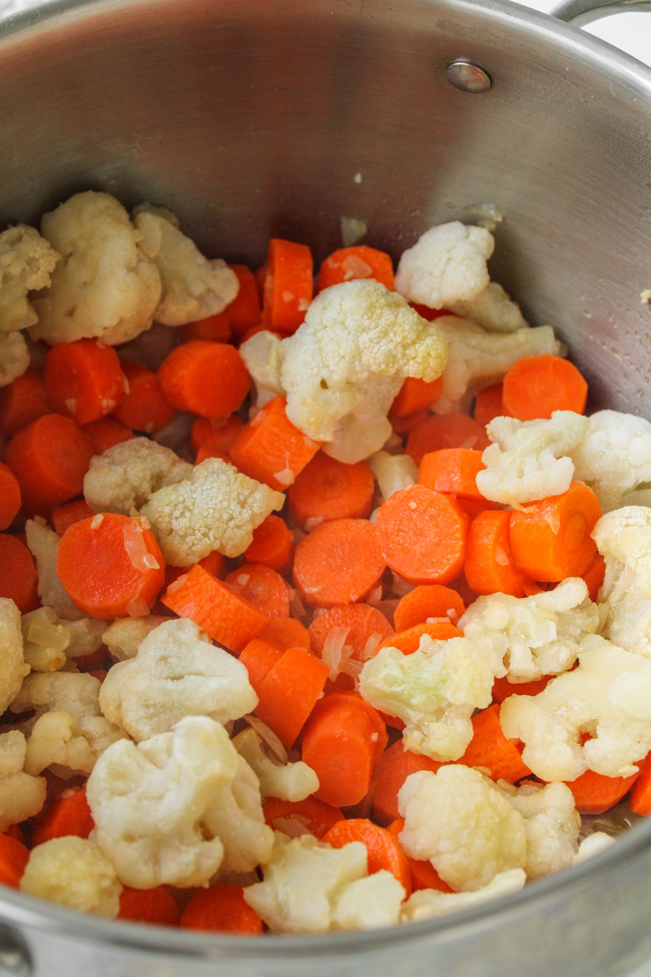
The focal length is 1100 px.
> How far is the yellowish cauliflower piece at (x=96, y=274) to the cauliflower floret at (x=354, y=364) (millimetres)? Roughly is fine. Digits only.
79
> How much jaw opening does the cauliflower floret at (x=354, y=364) require (millimetres)? Roughly is fine. Digits only.
48
> What is the maximum extent of the yellowish cauliflower piece at (x=96, y=274) (millimetres)? Roughly is fine. Digits only.
43
